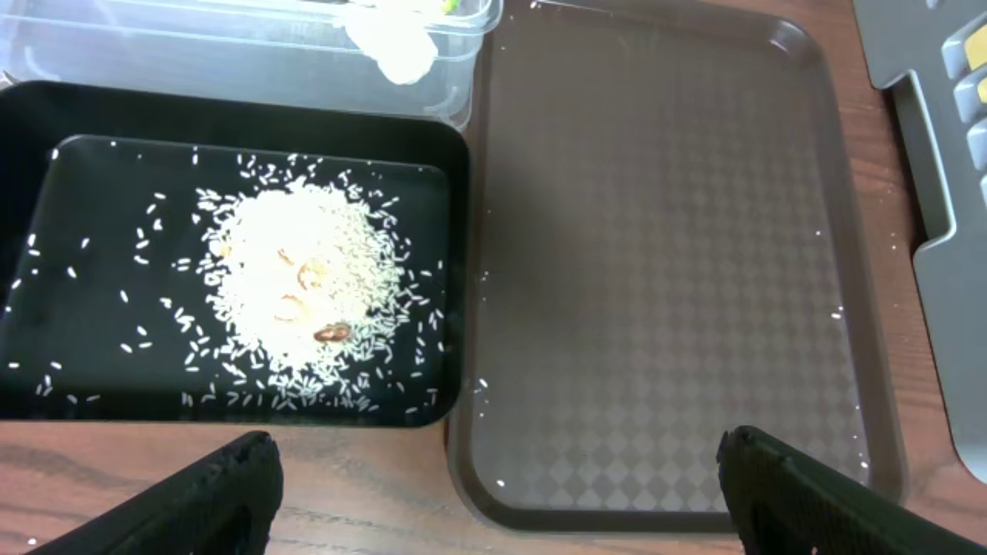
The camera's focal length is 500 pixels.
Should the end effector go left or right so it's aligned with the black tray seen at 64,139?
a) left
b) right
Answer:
a
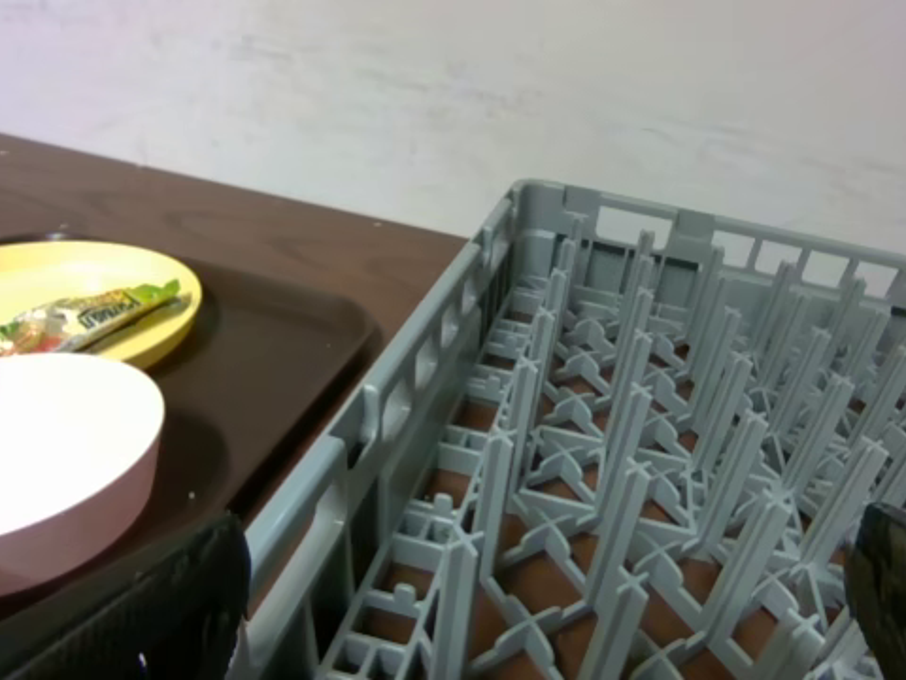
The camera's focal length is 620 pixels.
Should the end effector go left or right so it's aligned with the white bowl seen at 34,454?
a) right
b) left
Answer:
b
